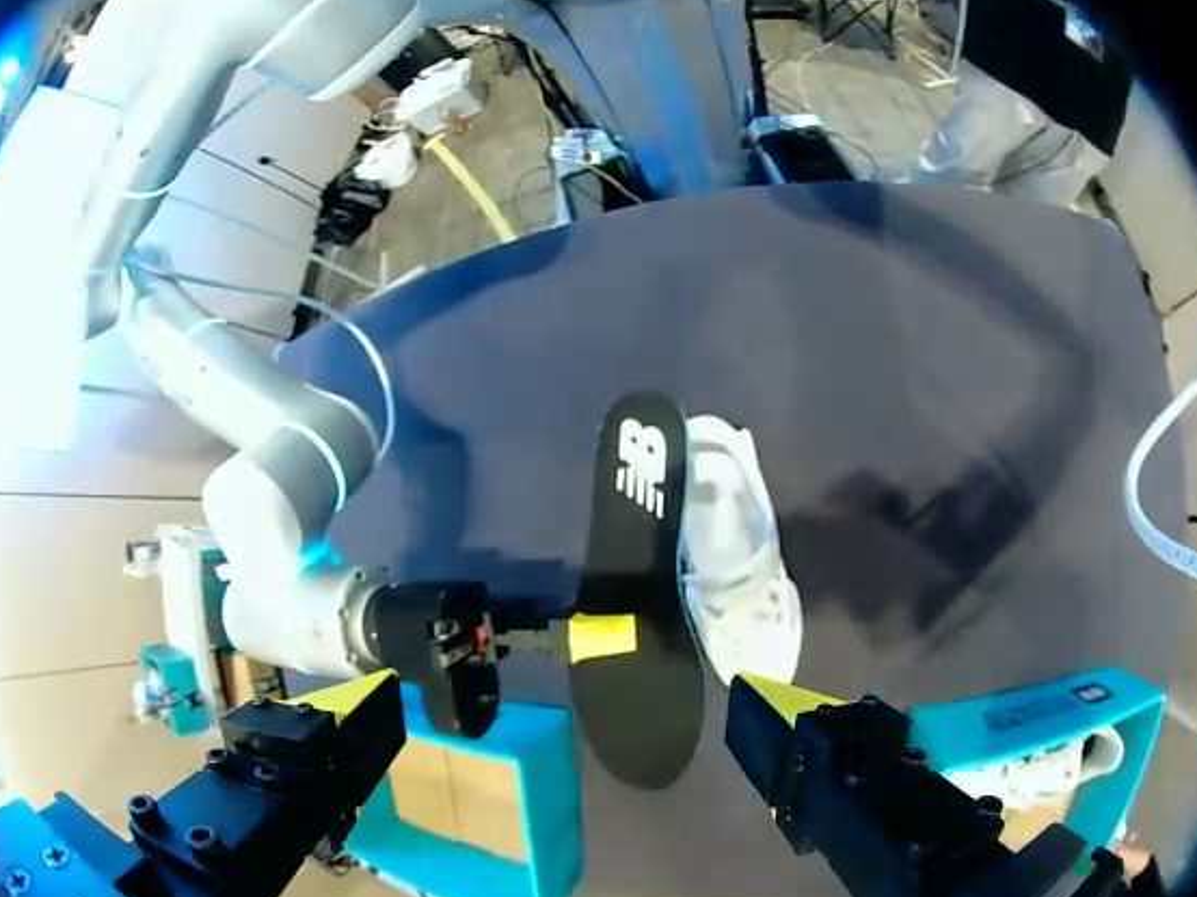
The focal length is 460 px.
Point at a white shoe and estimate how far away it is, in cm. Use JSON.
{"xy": [742, 604], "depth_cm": 35.3}
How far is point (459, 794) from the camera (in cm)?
59.8
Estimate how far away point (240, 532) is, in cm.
30.2
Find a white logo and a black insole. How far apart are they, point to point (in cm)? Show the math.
White logo: pixel (642, 446), depth ≈ 27.5 cm
Black insole: pixel (642, 699), depth ≈ 26.8 cm
Gap across the image ≈ 15.8 cm
Depth gap = 27.5 − 26.8 = 0.7 cm
Straight-line distance = √(gap across the image² + depth gap²) = √(15.8² + 0.7²) = 15.8 cm
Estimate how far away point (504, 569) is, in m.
0.574
